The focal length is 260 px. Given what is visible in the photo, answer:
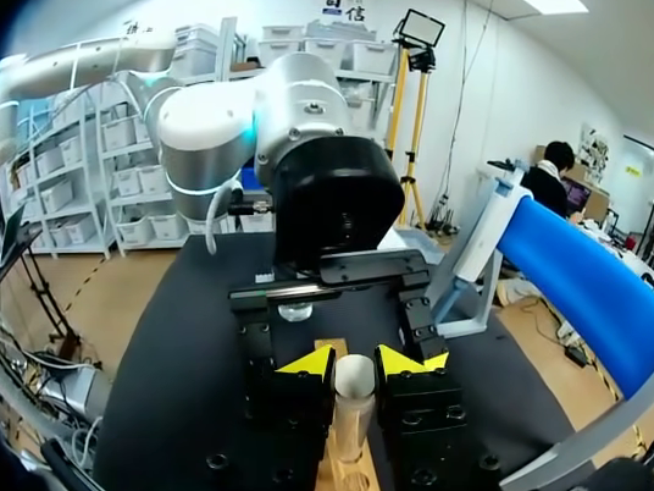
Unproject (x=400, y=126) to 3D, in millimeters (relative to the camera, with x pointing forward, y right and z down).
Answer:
(2058, 631, -1070)

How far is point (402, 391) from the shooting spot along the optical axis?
7.3cm

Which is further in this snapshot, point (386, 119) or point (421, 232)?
point (386, 119)

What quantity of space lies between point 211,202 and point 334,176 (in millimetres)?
222

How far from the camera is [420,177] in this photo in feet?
7.72

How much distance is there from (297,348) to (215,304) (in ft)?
0.61

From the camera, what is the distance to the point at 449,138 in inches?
85.33

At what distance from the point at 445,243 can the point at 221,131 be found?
2438mm

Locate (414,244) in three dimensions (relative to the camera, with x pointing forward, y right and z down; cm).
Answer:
(60.9, 21.4, -0.2)

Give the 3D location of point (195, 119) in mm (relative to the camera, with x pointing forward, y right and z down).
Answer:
(197, -125, -117)

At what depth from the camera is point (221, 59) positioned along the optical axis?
1260mm

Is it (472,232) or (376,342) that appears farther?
(376,342)

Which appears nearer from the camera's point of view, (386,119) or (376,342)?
(376,342)

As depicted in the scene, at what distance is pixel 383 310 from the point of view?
17.34 inches

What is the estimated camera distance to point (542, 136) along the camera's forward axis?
7.022ft

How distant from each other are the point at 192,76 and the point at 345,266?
6.288 feet

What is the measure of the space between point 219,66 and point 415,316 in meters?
1.84

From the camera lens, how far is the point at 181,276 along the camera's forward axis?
504 millimetres

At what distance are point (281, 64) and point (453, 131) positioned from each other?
8.067ft

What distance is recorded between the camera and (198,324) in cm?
39.5

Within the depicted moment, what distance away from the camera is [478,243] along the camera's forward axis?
0.23 meters

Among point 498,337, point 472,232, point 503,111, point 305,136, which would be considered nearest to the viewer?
point 305,136

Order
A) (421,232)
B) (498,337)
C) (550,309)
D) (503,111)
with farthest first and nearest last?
1. (503,111)
2. (550,309)
3. (421,232)
4. (498,337)
